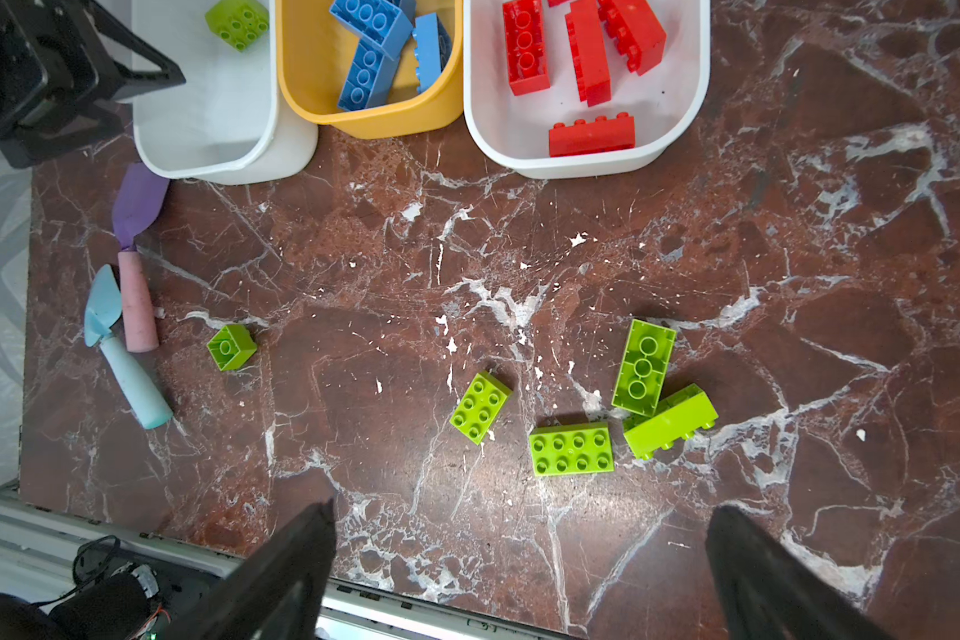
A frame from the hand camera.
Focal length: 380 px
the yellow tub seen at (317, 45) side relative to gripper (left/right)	left
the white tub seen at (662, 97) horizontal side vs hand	right
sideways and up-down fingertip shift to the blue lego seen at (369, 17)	left 0.115m; up 0.145m
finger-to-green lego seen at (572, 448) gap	0.217m
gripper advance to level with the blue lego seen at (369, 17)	0.320m
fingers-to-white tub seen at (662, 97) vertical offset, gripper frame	up 0.089m
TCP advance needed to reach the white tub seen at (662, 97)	0.277m
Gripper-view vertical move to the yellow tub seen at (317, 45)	up
